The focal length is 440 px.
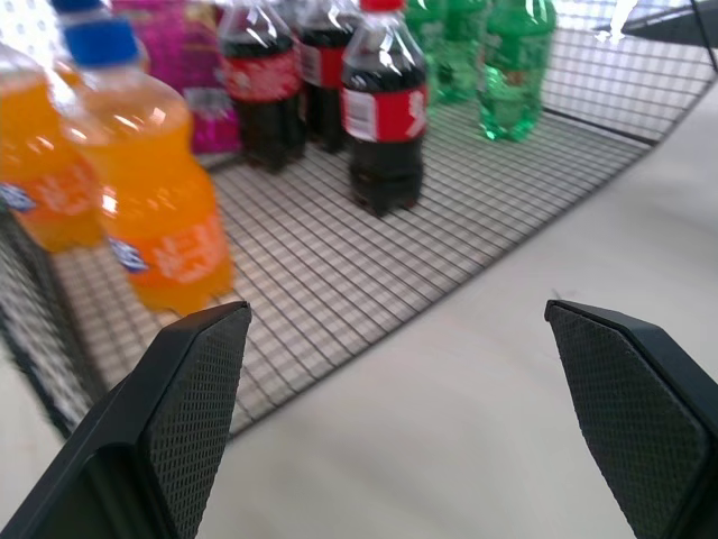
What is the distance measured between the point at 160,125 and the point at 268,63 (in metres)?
0.156

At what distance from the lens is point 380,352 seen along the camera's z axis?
24.3 centimetres

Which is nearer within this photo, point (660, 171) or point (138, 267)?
point (138, 267)

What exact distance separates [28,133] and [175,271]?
5.34 inches

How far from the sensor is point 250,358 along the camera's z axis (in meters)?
0.244

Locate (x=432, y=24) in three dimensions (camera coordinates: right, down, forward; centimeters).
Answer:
(6.7, -23.0, 40.4)

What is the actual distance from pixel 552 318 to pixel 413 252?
0.682ft

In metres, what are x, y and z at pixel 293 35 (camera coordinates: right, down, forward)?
(-0.054, -0.194, 0.357)

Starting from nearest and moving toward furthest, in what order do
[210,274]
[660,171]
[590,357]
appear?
1. [590,357]
2. [210,274]
3. [660,171]

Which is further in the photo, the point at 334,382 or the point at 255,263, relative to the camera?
the point at 255,263

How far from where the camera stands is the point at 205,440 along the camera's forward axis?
0.248 ft

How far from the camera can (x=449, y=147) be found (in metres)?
0.425

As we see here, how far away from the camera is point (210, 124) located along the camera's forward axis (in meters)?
0.415

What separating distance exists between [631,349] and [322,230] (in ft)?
0.893

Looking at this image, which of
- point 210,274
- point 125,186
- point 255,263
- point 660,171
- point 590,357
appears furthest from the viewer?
point 660,171

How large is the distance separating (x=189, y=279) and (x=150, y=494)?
0.201 m

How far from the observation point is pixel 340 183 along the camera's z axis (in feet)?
1.248

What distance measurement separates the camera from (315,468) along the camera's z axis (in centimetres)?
19.5

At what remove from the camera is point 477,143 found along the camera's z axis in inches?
17.01

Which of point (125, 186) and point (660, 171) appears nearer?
point (125, 186)

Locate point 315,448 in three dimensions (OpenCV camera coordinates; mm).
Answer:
(-20, 81, 202)

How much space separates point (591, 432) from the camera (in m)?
0.087

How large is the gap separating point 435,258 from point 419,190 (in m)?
0.065
